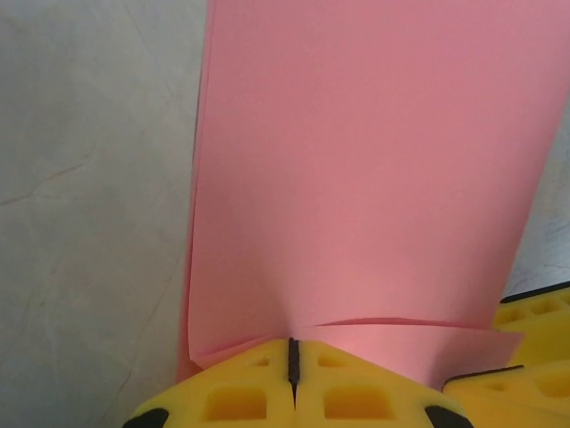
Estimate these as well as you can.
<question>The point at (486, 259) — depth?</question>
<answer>5.6 inches</answer>
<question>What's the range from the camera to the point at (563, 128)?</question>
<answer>6.3 inches</answer>
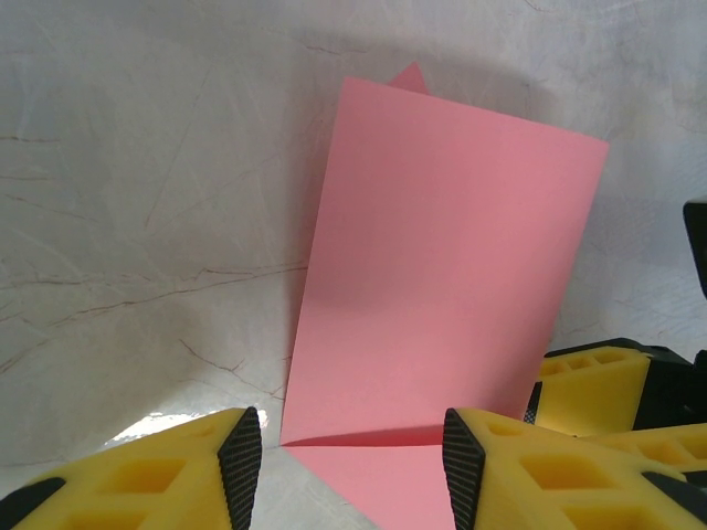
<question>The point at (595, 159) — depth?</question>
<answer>5.3 inches</answer>
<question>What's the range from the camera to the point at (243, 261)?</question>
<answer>4.1 inches</answer>
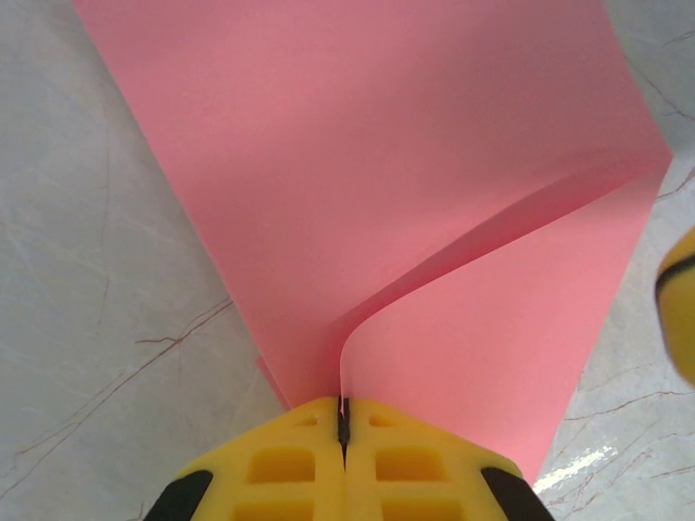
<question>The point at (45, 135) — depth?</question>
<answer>3.0 inches</answer>
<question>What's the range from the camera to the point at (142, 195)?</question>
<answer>3.2 inches</answer>
